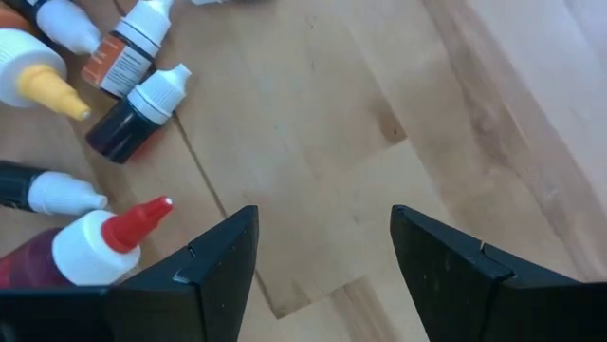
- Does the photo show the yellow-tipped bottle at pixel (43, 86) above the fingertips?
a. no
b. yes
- b
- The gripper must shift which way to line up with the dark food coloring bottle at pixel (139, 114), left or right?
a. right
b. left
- b
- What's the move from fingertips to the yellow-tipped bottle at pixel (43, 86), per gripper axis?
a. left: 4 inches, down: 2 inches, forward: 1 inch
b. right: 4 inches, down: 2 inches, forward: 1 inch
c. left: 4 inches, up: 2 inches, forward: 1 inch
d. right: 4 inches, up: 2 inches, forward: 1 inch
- c
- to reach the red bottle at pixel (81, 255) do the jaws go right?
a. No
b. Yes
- a
